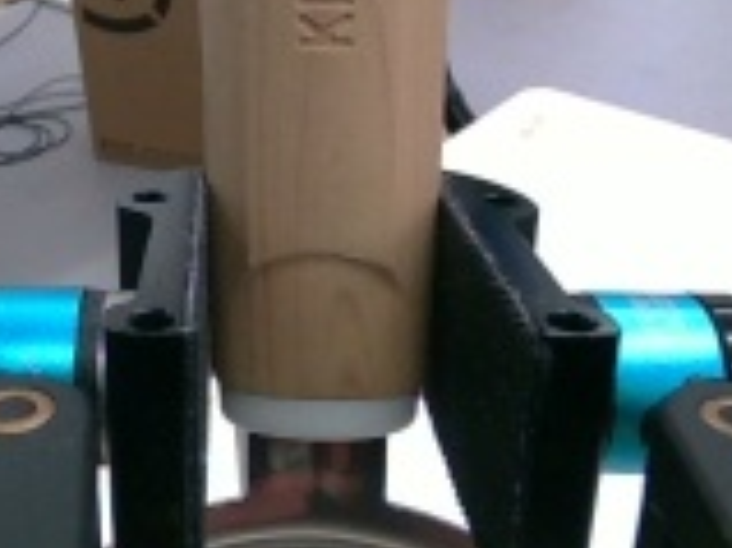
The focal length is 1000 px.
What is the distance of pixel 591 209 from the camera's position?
0.731m

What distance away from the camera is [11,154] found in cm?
206.0

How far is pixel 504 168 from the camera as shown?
2.554ft

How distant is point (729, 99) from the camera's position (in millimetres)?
2387

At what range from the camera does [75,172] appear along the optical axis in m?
1.996

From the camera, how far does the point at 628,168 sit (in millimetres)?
782

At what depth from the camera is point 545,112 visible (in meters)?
0.859

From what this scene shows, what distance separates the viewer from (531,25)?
2.738 m

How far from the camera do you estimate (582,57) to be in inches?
100.54
